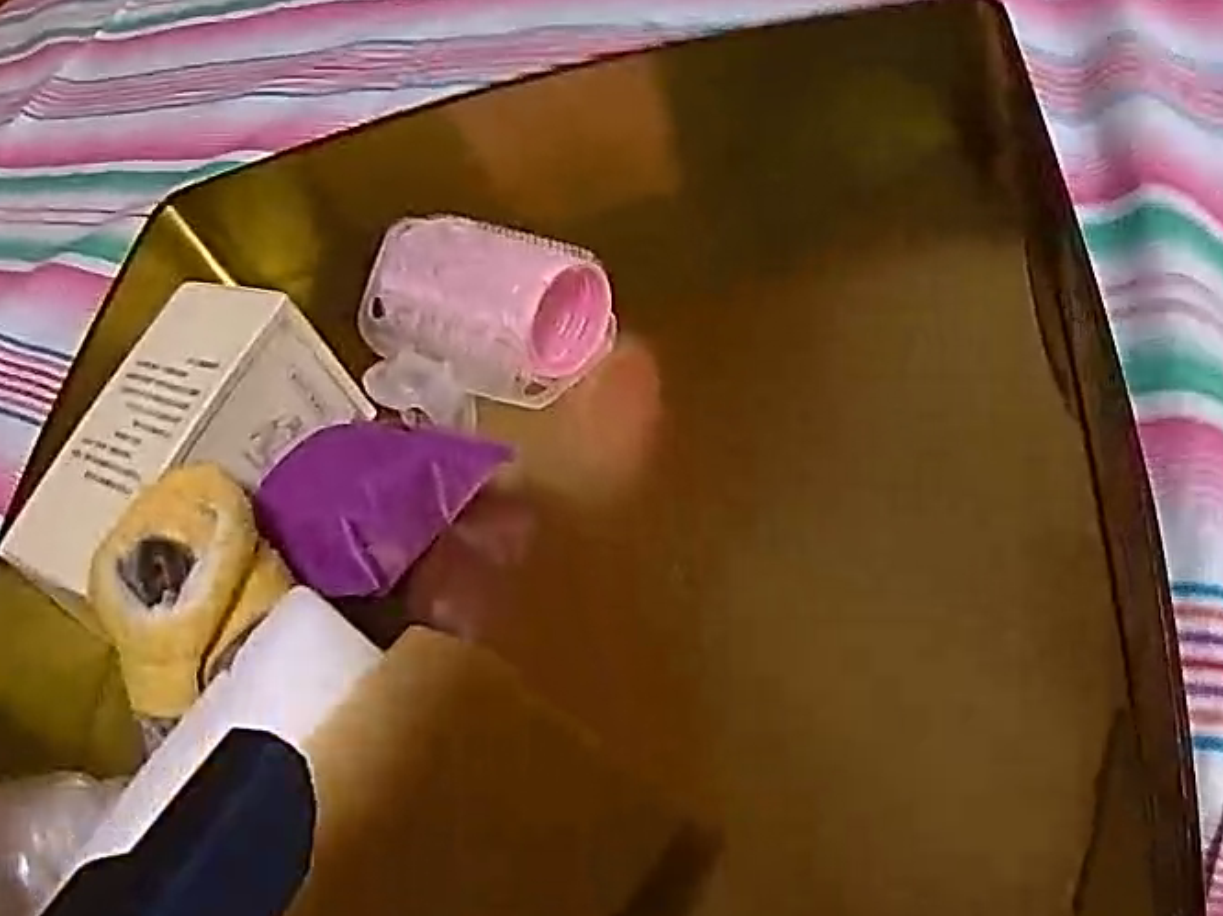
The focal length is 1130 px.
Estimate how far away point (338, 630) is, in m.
0.196
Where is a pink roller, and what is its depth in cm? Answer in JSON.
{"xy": [504, 307], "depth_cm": 27.9}
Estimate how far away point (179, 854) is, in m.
0.082
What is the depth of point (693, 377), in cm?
29.2
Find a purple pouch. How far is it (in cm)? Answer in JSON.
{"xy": [360, 498], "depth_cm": 25.1}
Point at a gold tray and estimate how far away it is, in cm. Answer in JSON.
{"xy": [840, 573], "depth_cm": 24.7}
